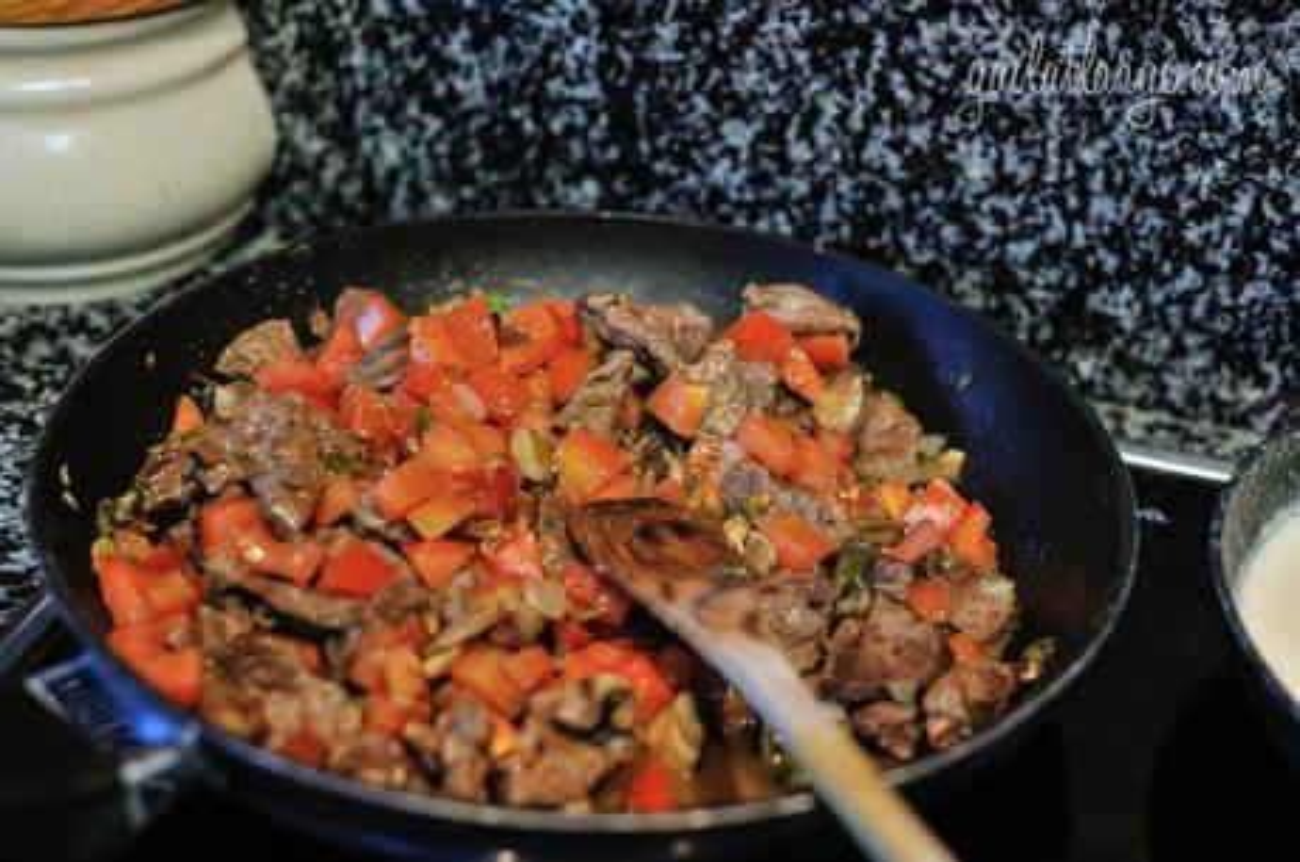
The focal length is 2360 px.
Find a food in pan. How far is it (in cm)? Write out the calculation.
Pixel: (476, 583)
Edges: (103, 541), (993, 558)
Apparent span = √((993 - 103)² + (558 - 541)²) = 890 px
True span ≈ 22.8 cm
Depth = focal length × true span / apparent span = 2360 × 22.8 / 890 = 60.5 cm
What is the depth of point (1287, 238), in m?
0.683
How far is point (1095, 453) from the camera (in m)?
0.615
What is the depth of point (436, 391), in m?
0.640
